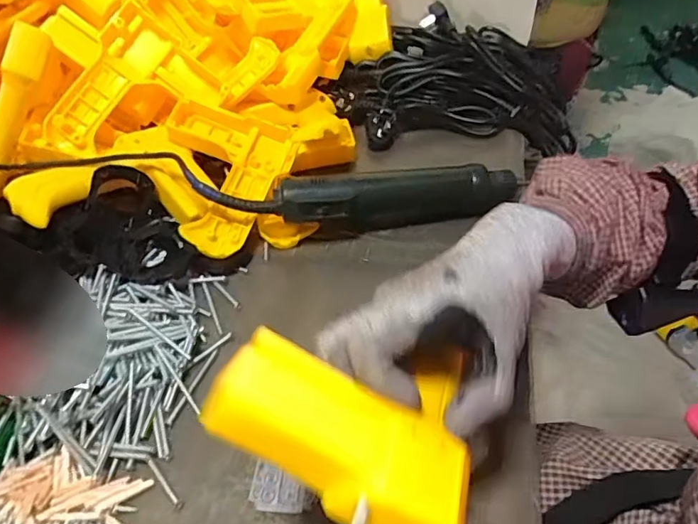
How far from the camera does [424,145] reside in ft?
1.848

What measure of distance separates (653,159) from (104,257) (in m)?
1.531

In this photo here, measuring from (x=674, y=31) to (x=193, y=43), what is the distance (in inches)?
77.58

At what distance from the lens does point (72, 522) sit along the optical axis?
329mm

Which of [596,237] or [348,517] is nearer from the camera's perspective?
[348,517]

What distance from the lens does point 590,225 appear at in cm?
32.6

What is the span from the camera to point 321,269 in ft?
1.513

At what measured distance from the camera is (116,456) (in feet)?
1.166

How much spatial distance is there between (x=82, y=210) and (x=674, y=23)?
217.5 centimetres

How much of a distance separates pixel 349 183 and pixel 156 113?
8.94 inches

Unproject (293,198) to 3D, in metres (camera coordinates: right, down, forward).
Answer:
(-0.045, -0.053, 0.444)

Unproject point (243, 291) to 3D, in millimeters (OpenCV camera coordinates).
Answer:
(-86, 24, 443)

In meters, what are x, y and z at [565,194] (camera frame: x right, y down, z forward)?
(0.139, -0.043, 0.333)

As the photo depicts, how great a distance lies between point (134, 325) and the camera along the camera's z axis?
0.404m

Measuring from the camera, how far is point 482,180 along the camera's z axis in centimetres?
46.8

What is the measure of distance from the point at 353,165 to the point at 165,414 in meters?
0.293

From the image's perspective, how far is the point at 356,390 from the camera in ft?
0.763

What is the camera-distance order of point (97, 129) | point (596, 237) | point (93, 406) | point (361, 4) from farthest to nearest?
point (361, 4) > point (97, 129) > point (93, 406) > point (596, 237)

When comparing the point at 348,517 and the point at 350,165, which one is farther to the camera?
the point at 350,165

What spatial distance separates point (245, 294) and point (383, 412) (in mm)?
235

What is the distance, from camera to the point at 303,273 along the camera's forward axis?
0.459 m

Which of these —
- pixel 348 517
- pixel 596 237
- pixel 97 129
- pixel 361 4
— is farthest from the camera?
pixel 361 4

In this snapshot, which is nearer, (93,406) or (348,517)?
(348,517)
